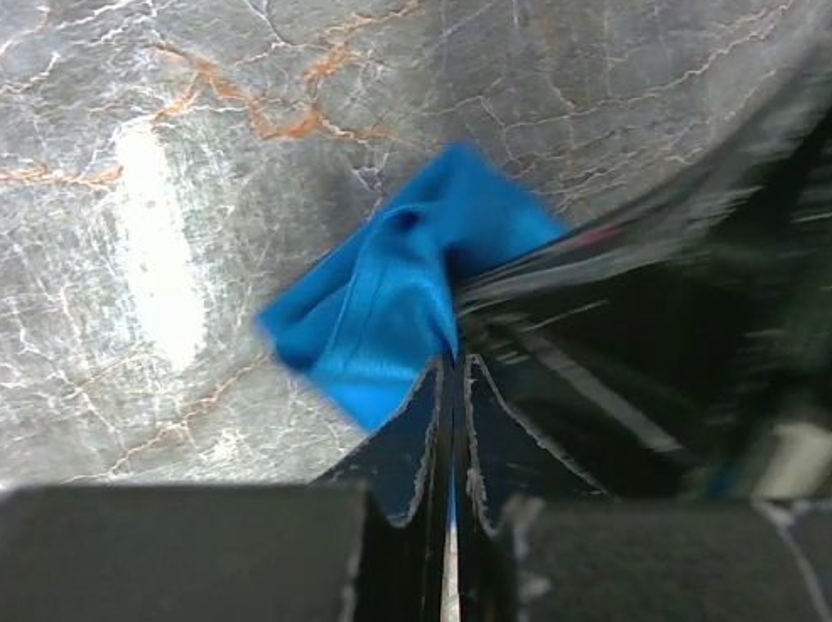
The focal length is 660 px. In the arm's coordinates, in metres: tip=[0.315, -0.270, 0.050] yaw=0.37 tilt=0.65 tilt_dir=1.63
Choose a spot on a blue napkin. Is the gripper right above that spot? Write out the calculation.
Blue napkin: at (360, 327)
Where the gripper would land: (423, 319)
Gap right in the picture ≈ -0.020 m
Gap up in the picture ≈ 0.007 m
Picture right, in the arm's axes = (cos(yaw), sin(yaw)) = (cos(0.37), sin(0.37)) = (0.932, 0.362)
Picture up, in the arm's axes = (-sin(yaw), cos(yaw)) = (-0.362, 0.932)
Move = gap right × picture right + gap up × picture up = -0.020 × (0.932, 0.362) + 0.007 × (-0.362, 0.932) = (-0.021, -0.001) m
Goal = tip + move = (0.315, -0.270) + (-0.021, -0.001) = (0.294, -0.271) m
Length of the move = √((-0.021)² + (-0.001)²) = 0.021 m
Lined up (within 0.02 m)? 0.021 ≥ 0.02, so no
